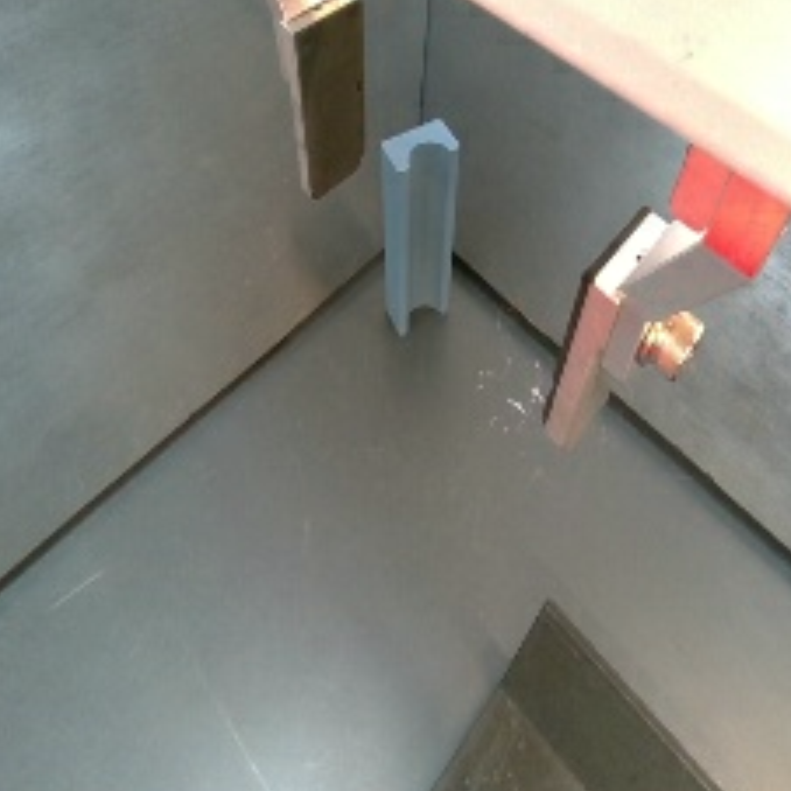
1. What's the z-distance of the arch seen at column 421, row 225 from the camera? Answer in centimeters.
Maybe 34.5 centimeters.
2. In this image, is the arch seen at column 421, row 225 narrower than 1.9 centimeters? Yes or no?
No
